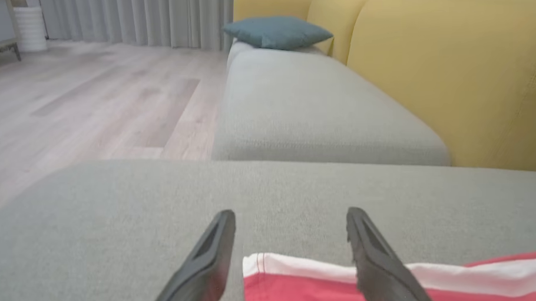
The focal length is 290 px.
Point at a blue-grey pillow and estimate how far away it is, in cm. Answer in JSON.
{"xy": [280, 32], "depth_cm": 152.0}
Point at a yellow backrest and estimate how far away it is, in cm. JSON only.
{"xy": [513, 66], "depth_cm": 57.5}
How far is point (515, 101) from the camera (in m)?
0.579
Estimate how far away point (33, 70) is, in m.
2.008
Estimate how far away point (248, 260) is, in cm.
24.5
